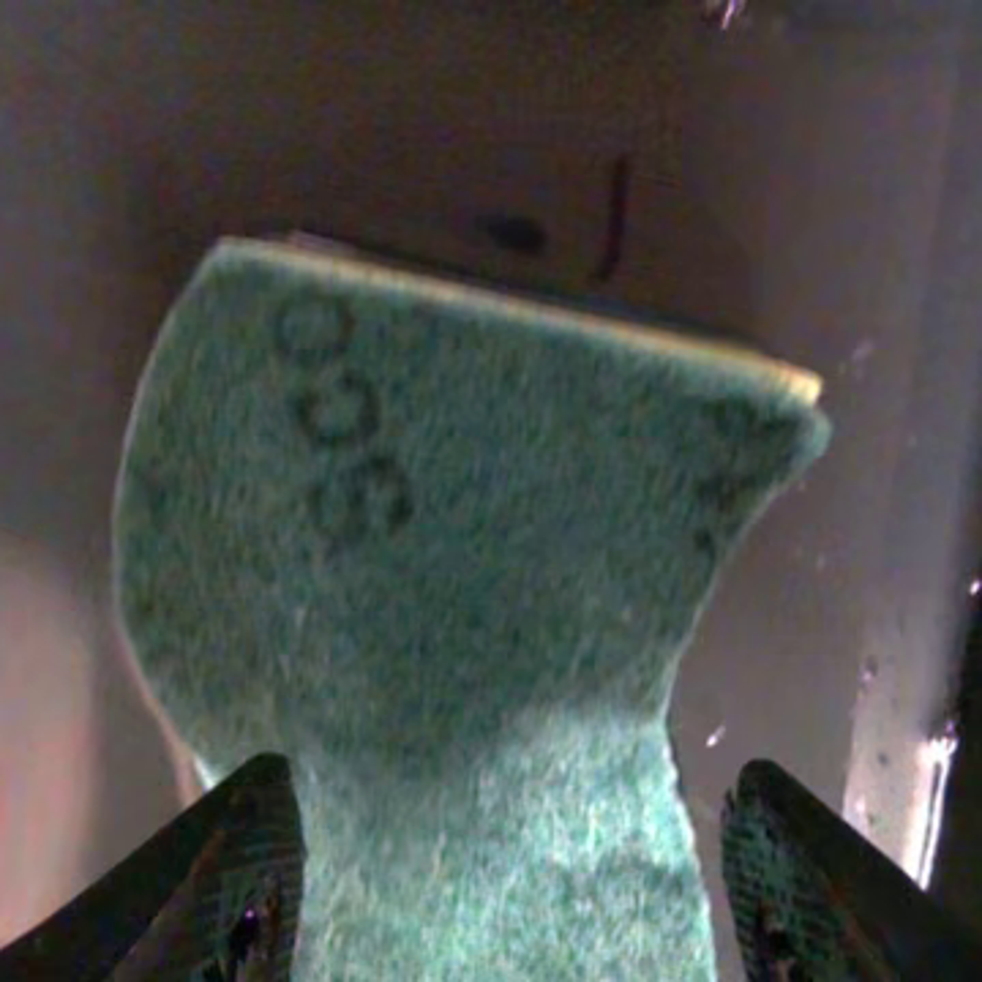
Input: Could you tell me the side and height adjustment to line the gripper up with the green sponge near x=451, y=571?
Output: Left: 6 millimetres, then up: 20 millimetres.
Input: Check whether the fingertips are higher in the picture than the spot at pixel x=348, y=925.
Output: Yes.
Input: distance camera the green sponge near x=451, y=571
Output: About 100 millimetres.
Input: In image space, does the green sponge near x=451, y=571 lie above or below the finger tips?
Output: Above.
